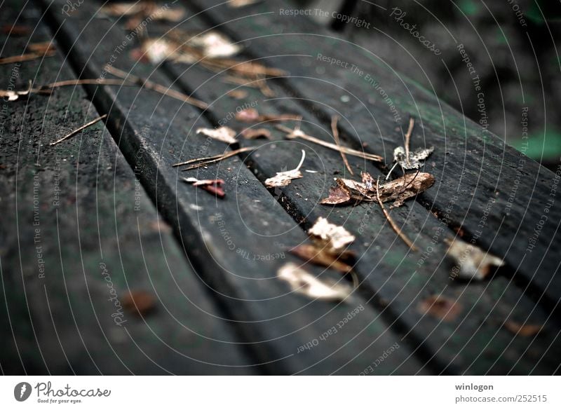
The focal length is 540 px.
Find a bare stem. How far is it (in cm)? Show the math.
Position in the image: (393, 222)
Endpoints: (376, 180), (413, 251)
Size in the image = sqrt((413 - 376)**2 + (251 - 180)**2) = 80 px
Real size ~ 4.2 cm
Distance from the camera = focal length * real size / size in the image = 540 * 4.2 / 80 = 28.4 cm
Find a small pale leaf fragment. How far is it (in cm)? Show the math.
Position in the image: (312, 284)
Endpoints: (278, 271), (346, 297)
Size in the image = sqrt((346 - 278)**2 + (297 - 271)**2) = 73 px
Real size ~ 3.4 cm
Distance from the camera = focal length * real size / size in the image = 540 * 3.4 / 73 = 25.2 cm
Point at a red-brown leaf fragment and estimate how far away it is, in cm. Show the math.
Position in the image: (138, 302)
Endpoints: (120, 301), (155, 303)
Size in the image = sqrt((155 - 120)**2 + (303 - 301)**2) = 35 px
Real size ~ 1.5 cm
Distance from the camera = focal length * real size / size in the image = 540 * 1.5 / 35 = 23.1 cm
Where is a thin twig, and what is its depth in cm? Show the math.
Position in the image: (327, 144)
Endpoints: (275, 126), (381, 160)
Size in the image = sqrt((381 - 275)**2 + (160 - 126)**2) = 111 px
Real size ~ 7.4 cm
Distance from the camera = focal length * real size / size in the image = 540 * 7.4 / 111 = 36.0 cm
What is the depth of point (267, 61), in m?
0.46
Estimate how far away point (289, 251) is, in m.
0.27
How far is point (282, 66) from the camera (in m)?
0.45
